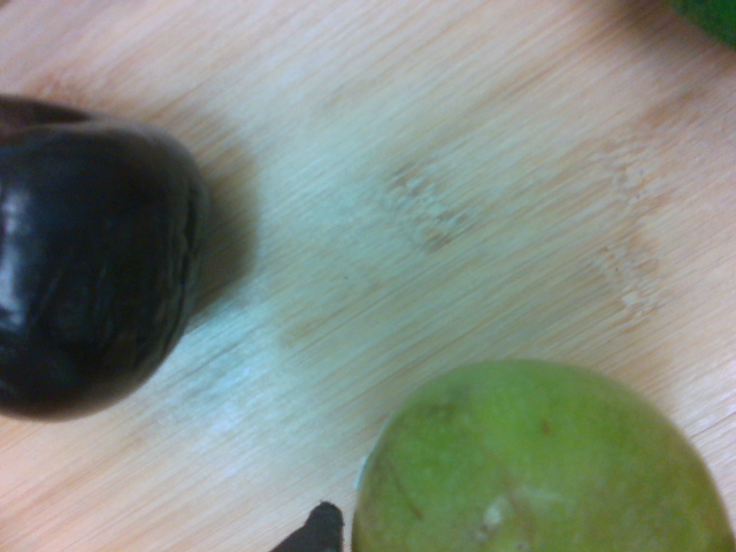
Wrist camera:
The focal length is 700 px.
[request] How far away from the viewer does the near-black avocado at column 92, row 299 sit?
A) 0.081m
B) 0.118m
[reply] B
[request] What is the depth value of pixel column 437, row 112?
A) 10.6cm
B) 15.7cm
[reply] B
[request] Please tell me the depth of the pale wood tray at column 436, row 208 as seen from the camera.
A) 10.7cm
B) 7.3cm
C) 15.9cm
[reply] C
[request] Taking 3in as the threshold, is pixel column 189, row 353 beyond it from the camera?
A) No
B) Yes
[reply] B
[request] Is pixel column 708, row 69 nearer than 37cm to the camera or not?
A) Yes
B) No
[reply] A
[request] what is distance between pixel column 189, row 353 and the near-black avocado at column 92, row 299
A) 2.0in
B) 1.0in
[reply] A
